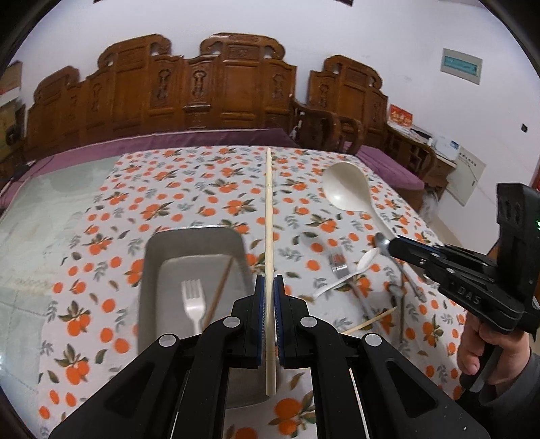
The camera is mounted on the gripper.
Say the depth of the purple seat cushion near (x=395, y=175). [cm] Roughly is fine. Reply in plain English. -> Roughly 94 cm.
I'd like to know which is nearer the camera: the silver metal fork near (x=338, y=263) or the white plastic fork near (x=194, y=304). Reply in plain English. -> The white plastic fork is the nearer one.
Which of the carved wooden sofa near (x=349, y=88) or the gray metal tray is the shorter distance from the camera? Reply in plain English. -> The gray metal tray.
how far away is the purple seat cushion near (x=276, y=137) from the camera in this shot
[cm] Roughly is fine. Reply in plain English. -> Maybe 108 cm.
